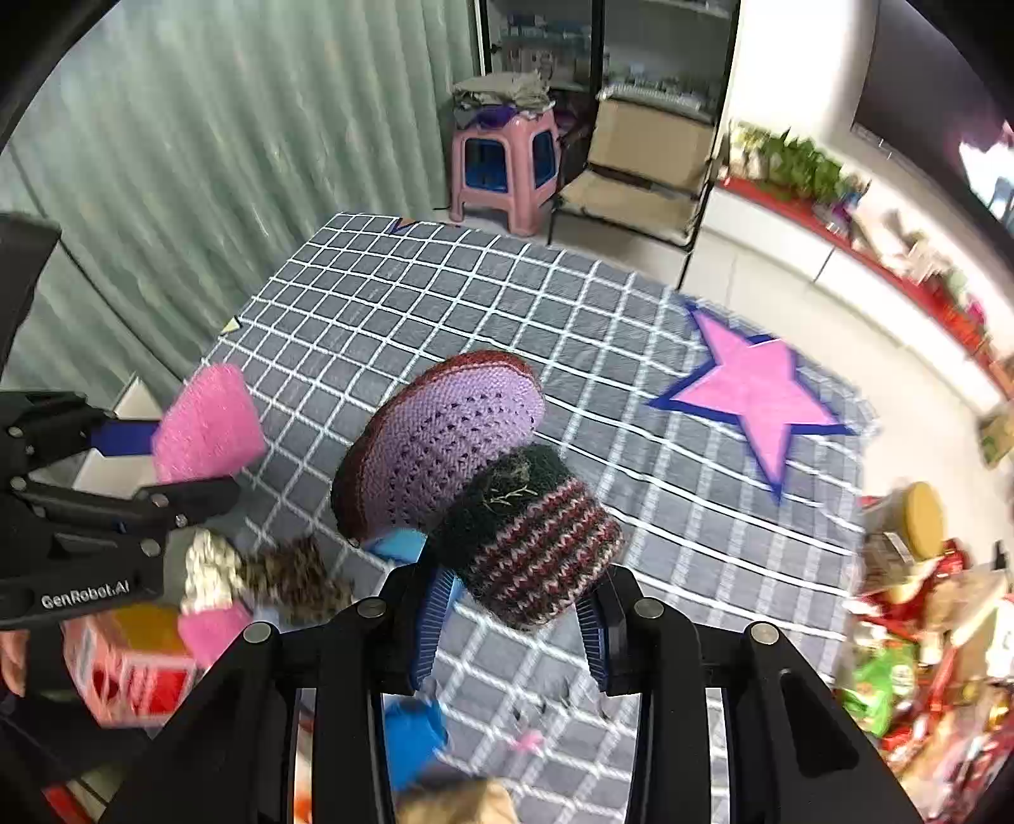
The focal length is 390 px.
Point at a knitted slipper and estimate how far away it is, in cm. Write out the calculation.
Pixel: (473, 407)
Endpoints: (390, 400), (465, 483)
Span in pixels = √((465 − 390)² + (483 − 400)²) = 112 px
Real span ≈ 2.5 cm
Distance = focal length × real span ÷ span in pixels = 390 × 2.5 ÷ 112 = 8.7 cm
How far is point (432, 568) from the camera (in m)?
0.09
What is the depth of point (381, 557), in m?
0.29
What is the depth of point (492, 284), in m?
0.42
